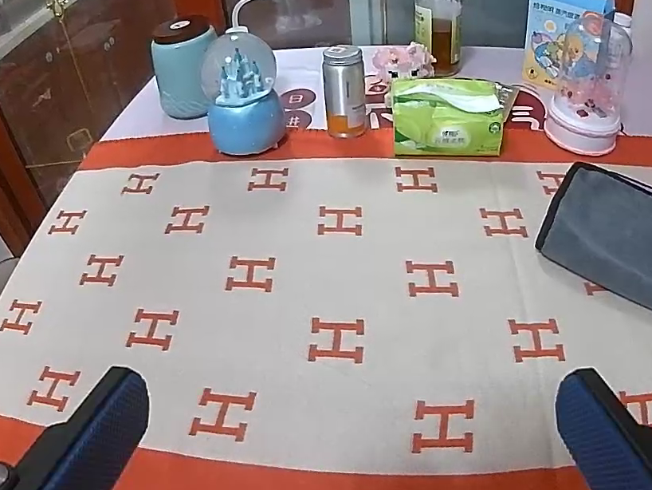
The estimated width of the green tissue pack near (440, 116) is 134mm.
When the green tissue pack near (440, 116) and the H-patterned orange-and-cream cloth near (347, 328) are compared by camera distance, the farther is the green tissue pack.
The vector from the H-patterned orange-and-cream cloth near (347, 328) to the green tissue pack near (440, 116) has a length of 281mm.
